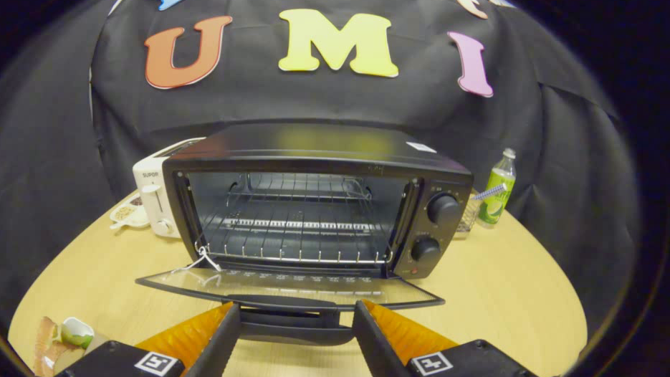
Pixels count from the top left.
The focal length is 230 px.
- Who is nearer to the camera, the small dish located at (127, 213) or the spot at pixel (220, 82)?
- The small dish located at (127, 213)
- Depth to the white toaster located at (155, 195), please. In cm, please.
- 28 cm
- Farther one, the black toaster oven located at (322, 169) or the green bottle located at (497, 188)?
- The green bottle
